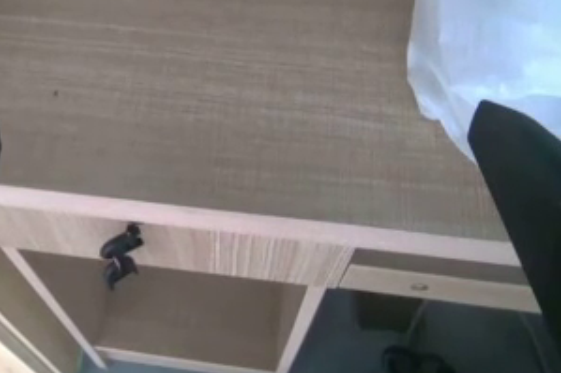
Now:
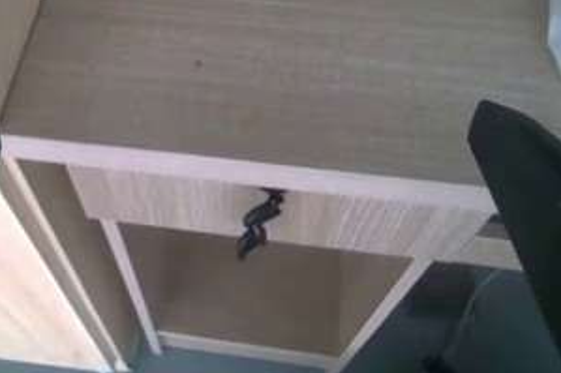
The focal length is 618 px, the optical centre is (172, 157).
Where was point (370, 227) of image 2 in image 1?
[246, 255]
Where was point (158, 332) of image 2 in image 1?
[97, 348]
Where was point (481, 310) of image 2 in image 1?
[428, 321]
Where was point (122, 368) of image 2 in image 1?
out of view
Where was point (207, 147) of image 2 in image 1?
[52, 180]
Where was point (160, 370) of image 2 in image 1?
out of view
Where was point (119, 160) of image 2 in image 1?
out of view
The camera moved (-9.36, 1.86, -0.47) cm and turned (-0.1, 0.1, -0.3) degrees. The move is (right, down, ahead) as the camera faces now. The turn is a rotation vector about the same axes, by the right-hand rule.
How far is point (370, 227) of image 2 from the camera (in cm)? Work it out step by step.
In image 1: (246, 255)
Lens distortion: small
Corrected for the turn = (246, 255) rotated by (0.1, -0.1, 0.3) degrees = (244, 254)
Parallax in x = 244 - 370 = -126 px
Pixels from centre = 244 - 172 = 72 px
Depth = (focal length * move right - pixels from centre * move ahead) / parallax = (618 * (-9.36) - 72 * (-0.47)) / (-126) = (-5784.48 - (-33.84)) / (-126) = -5750.64 / (-126) = 45.6 cm
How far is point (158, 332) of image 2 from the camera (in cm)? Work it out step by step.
In image 1: (97, 348)
Lens distortion: small
Corrected for the turn = (97, 348) rotated by (0.1, -0.1, 0.3) degrees = (95, 346)
Parallax in x = 95 - 158 = -63 px
Pixels from centre = 95 - 172 = -77 px
Depth = (focal length * move right - pixels from centre * move ahead) / parallax = (618 * (-9.36) - (-77) * (-0.47)) / (-63) = (-5784.48 - 36.19) / (-63) = -5820.67 / (-63) = 92.4 cm
